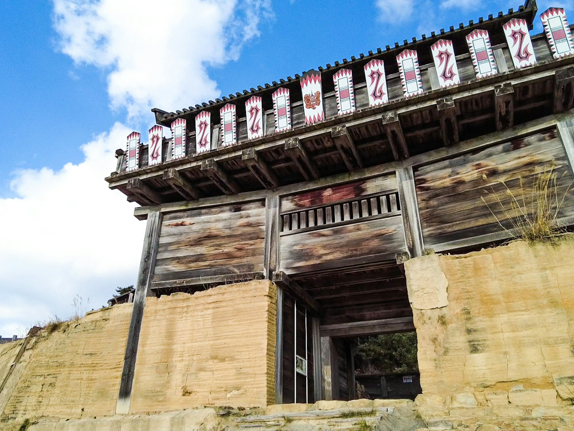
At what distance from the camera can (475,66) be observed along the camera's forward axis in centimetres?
802

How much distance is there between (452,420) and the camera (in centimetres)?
581

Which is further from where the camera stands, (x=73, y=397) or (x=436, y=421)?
(x=73, y=397)

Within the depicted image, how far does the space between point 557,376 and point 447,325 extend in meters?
1.57

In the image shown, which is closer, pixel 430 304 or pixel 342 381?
pixel 430 304

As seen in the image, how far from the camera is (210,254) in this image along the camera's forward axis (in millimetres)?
9910

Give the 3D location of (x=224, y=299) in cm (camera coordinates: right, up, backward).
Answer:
(-124, -168, -882)

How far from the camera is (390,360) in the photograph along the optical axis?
21.1 metres

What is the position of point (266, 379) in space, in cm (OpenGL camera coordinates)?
(-36, -293, -789)

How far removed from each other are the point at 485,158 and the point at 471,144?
36 cm

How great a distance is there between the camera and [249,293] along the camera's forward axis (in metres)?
8.69

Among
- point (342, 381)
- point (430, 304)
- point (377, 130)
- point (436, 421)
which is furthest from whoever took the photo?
point (342, 381)

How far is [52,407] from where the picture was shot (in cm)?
949

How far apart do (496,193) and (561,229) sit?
45.9 inches

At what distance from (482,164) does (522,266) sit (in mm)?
2133

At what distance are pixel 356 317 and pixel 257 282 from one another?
3549 mm

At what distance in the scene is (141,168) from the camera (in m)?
10.4

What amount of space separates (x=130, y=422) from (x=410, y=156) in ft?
23.9

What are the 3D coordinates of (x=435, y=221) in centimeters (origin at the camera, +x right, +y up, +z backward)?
(275, -11, -816)

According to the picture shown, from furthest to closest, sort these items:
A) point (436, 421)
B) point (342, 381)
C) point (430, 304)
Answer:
point (342, 381) > point (430, 304) > point (436, 421)

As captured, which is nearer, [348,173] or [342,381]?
[348,173]

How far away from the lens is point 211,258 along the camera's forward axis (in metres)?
9.86

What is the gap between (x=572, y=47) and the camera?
24.6 ft
